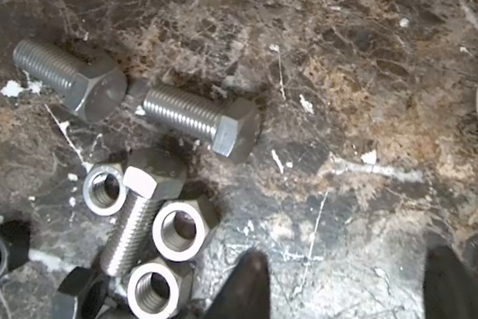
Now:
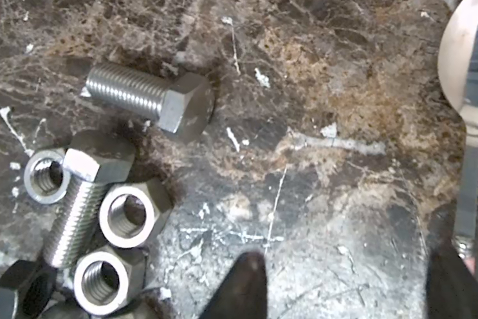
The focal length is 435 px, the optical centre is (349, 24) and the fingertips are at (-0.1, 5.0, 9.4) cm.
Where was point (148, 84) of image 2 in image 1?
[202, 108]
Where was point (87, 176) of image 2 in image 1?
[144, 193]
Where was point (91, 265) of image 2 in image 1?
[143, 275]
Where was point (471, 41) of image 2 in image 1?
out of view
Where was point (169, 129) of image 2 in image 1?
[222, 153]
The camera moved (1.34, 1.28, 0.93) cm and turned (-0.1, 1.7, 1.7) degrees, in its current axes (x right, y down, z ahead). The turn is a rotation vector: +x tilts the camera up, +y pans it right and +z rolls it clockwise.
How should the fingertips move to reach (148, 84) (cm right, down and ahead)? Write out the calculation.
Match in image 1: (202, 108)
Lens distortion: small
With the camera's turn undone = (202, 108) rotated by (0.1, -1.7, -1.7) degrees = (190, 113)
Parallax in x = 190 - 148 = 42 px
Pixels from centre = 190 - 349 = -159 px
Depth = (focal length * move right - pixels from centre * move ahead) / parallax = (435 * 1.34 - (-159) * 0.93) / 42 = (582.9 - (-147.87)) / 42 = 730.77 / 42 = 17.4 cm
Right of the camera = (x - centre x) * depth / focal length = (148 - 349) * 17.4 / 435 = -8.0 cm
Down from the camera = (y - centre y) * depth / focal length = (84 - 24) * 17.4 / 435 = 2.4 cm
Offset = (right, down, depth) - fingertips = (-8.0, 2.4, 17.4) - (-0.1, 5.0, 9.4) = (-7.9, -2.6, 8.0) cm
Is that point where the fingertips would close? no
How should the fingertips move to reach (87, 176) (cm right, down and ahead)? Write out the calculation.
Match in image 1: (144, 193)
Lens distortion: small
With the camera's turn undone = (144, 193) rotated by (0.1, -1.7, -1.7) degrees = (133, 201)
Parallax in x = 133 - 87 = 46 px
Pixels from centre = 133 - 349 = -216 px
Depth = (focal length * move right - pixels from centre * move ahead) / parallax = (435 * 1.34 - (-216) * 0.93) / 46 = (582.9 - (-200.88)) / 46 = 783.78 / 46 = 17.0 cm
Right of the camera ≈ -10.2 cm
Down from the camera ≈ 5.6 cm
Offset = (right, down, depth) - fingertips = (-10.2, 5.6, 17.0) - (-0.1, 5.0, 9.4) = (-10.1, 0.6, 7.6) cm
Is that point where the fingertips would close? no
